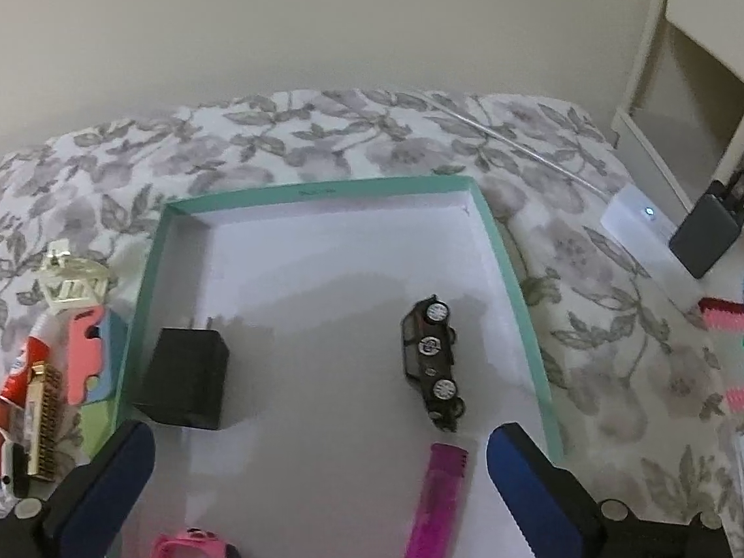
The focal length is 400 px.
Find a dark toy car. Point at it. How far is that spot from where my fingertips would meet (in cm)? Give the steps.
Where the fingertips would meet: pixel (321, 416), depth ~ 12.9 cm
Dark toy car: pixel (428, 339), depth ~ 20.3 cm
Forward = object depth - fingertip depth = 20.3 - 12.9 = 7.4 cm
Right of the fingertips ~ 5.6 cm
Down from the fingertips ~ -1.9 cm
Straight-line distance = sqrt(forward**2 + right**2 + down**2) = sqrt(7.4**2 + 5.6**2 + (-1.9)**2) = 9.5 cm
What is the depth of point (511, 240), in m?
0.275
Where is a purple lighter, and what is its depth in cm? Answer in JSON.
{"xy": [439, 501], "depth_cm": 17.9}
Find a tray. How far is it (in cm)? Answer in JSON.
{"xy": [308, 277], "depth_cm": 26.7}
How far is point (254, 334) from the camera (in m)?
0.248
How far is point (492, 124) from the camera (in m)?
0.357
